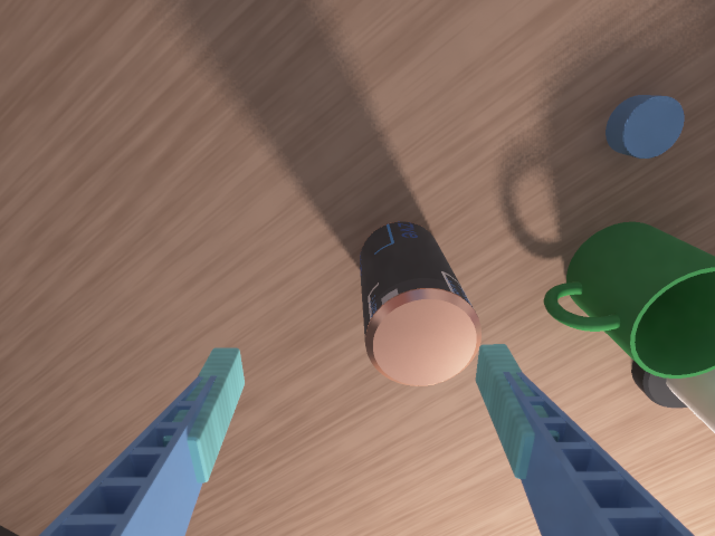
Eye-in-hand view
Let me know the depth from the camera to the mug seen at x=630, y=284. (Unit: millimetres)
278 millimeters
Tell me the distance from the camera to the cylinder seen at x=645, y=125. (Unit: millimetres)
279 millimeters
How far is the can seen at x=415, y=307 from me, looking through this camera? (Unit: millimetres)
218 millimeters
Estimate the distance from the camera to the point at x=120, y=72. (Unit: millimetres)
276 millimeters
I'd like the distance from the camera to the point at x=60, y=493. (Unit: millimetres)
446 millimeters
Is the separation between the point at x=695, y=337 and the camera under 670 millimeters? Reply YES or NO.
YES
